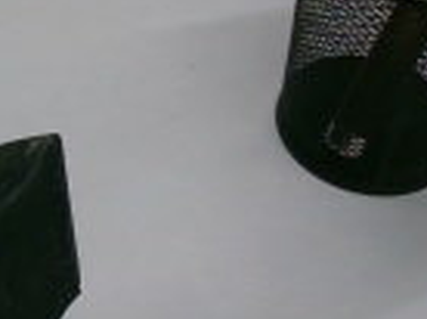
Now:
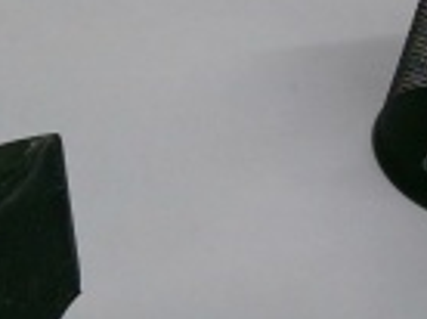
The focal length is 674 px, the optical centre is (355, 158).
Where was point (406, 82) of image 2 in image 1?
[301, 51]
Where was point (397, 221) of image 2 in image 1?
[303, 199]
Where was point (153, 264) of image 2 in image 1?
hidden
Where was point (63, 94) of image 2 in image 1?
out of view
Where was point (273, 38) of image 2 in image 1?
[173, 16]
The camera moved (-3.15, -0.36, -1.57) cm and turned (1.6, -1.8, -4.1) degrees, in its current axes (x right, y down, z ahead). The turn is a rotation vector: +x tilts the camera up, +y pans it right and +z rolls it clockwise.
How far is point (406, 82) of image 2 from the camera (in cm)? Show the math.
Same point in image 1: (301, 51)
Lens distortion: small
Without the rotation = (301, 51) rotated by (-1.6, 1.8, 4.1) degrees = (329, 68)
Disparity in x = 329 - 406 = -77 px
Pixels from centre = 329 - 355 = -26 px
Depth = (focal length · move right - pixels from centre · move ahead) / disparity = (674 · (-3.15) - (-26) · (-1.57)) / (-77) = (-2123.1 - 40.82) / (-77) = -2163.92 / (-77) = 28.1 cm
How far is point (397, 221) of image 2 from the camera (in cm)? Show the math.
Same point in image 1: (303, 199)
Lens distortion: small
Without the rotation = (303, 199) rotated by (-1.6, 1.8, 4.1) degrees = (321, 215)
Disparity in x = 321 - 397 = -76 px
Pixels from centre = 321 - 355 = -34 px
Depth = (focal length · move right - pixels from centre · move ahead) / disparity = (674 · (-3.15) - (-34) · (-1.57)) / (-76) = (-2123.1 - 53.38) / (-76) = -2176.48 / (-76) = 28.6 cm
